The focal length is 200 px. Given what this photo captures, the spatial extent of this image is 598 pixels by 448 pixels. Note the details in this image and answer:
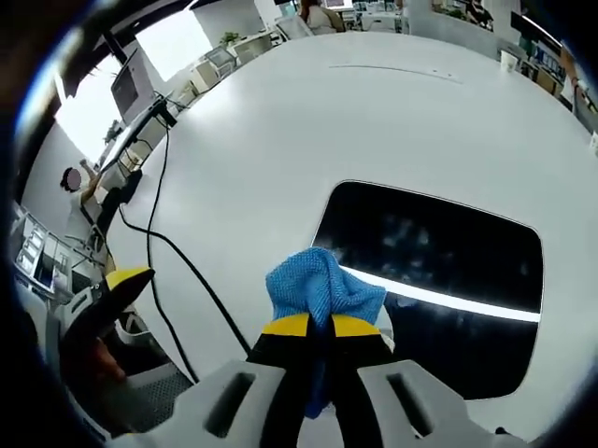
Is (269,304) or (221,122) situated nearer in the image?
(269,304)

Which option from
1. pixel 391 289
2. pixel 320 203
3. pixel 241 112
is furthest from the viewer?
pixel 241 112

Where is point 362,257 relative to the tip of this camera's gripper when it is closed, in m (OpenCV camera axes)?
(0.028, -0.032, 0.016)

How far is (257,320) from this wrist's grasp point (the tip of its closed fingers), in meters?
0.062

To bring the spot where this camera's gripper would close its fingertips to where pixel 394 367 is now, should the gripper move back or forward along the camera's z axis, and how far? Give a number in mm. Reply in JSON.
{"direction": "back", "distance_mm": 74}

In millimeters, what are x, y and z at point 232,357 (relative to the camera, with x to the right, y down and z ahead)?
(-68, 114, 134)

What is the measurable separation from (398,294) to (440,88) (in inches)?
14.42

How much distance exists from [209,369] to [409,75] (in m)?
0.546

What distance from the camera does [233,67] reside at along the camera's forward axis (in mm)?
2007

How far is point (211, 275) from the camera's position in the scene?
6.86 inches

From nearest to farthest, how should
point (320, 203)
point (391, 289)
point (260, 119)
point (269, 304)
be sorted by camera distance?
point (391, 289)
point (269, 304)
point (320, 203)
point (260, 119)

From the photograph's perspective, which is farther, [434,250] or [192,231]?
[192,231]

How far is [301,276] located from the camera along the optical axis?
11.4 centimetres

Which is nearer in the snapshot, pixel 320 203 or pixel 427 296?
pixel 427 296

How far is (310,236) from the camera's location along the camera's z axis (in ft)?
0.544

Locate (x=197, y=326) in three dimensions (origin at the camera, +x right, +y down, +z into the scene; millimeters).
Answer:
(-112, 100, 154)

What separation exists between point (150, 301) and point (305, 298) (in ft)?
0.754

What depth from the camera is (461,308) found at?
0.104m

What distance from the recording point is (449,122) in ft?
0.617

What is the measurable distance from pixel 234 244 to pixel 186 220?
98mm

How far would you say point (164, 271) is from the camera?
19.6cm

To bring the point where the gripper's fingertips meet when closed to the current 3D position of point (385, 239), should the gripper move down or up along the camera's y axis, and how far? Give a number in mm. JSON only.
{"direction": "up", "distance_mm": 45}

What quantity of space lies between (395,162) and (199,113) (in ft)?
1.726

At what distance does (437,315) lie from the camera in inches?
4.26

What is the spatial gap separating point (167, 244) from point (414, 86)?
0.465 metres

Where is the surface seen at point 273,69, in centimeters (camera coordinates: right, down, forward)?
(-10.7, -45.5, 42.5)

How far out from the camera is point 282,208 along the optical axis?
0.187 m
